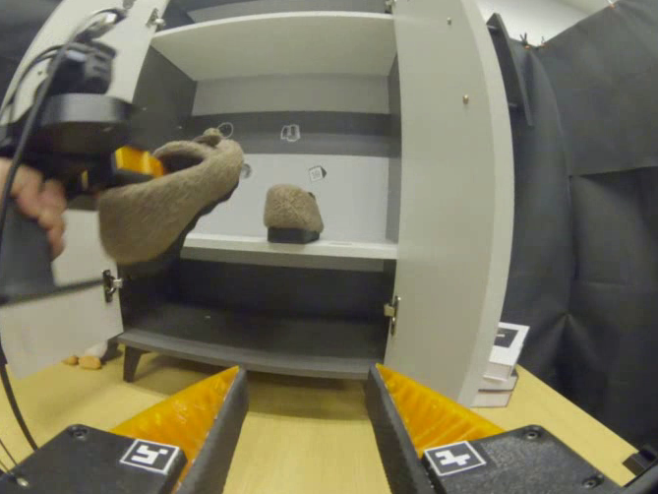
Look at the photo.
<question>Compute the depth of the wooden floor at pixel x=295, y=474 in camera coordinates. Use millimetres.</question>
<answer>309 millimetres</answer>
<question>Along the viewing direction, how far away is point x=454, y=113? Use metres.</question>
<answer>0.227 metres</answer>
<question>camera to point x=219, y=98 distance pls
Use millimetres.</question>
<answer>674 millimetres</answer>
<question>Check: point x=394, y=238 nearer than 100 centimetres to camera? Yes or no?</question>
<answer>yes</answer>
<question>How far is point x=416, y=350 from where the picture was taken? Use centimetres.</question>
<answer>30.2 centimetres</answer>
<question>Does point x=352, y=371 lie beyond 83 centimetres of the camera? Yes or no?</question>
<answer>no</answer>
